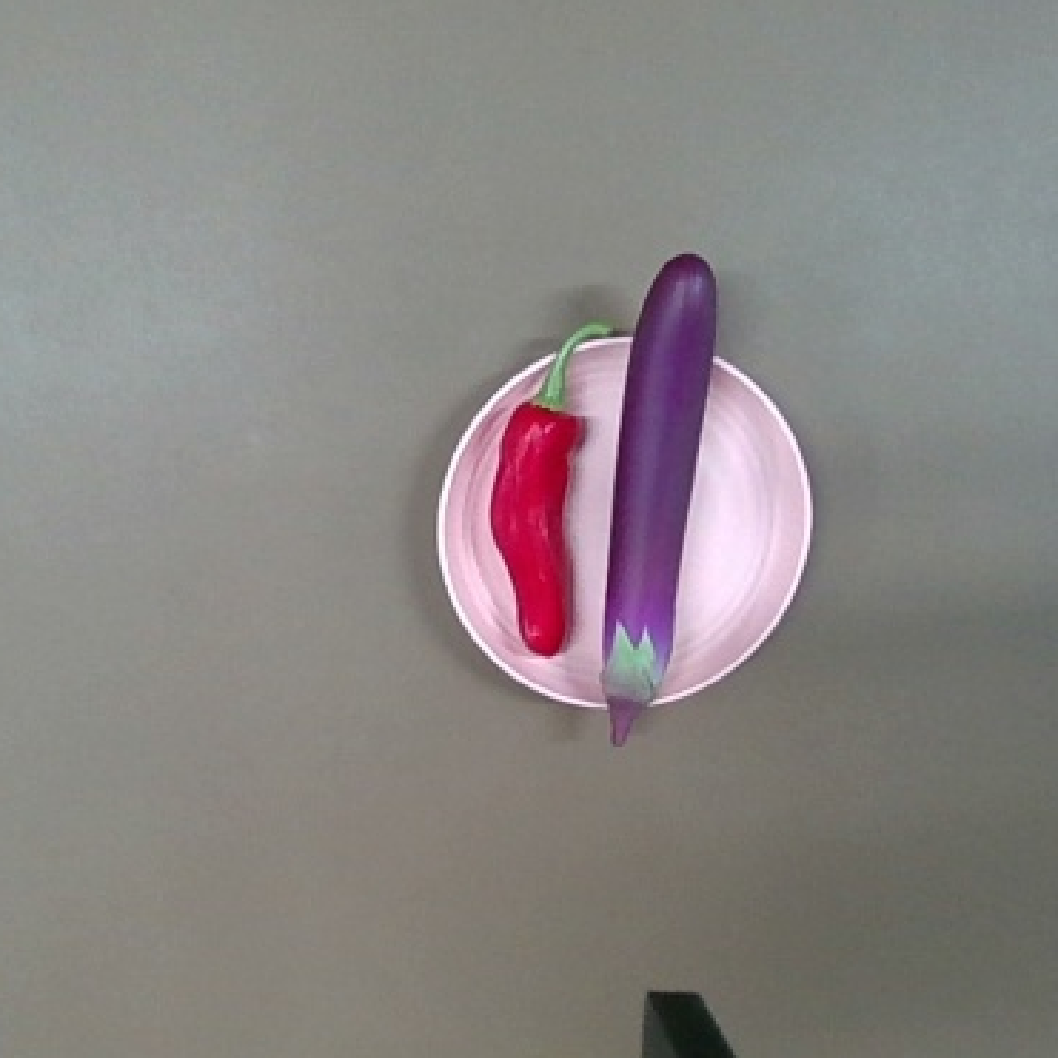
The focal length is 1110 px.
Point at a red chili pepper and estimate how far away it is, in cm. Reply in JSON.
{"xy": [540, 440], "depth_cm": 55.5}
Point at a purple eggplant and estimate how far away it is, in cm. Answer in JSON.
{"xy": [674, 340], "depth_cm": 52.6}
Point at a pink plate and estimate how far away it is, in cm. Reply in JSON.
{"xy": [751, 506], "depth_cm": 60.3}
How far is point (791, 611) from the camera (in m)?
0.62
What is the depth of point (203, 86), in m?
0.56
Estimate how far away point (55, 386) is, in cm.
60.0
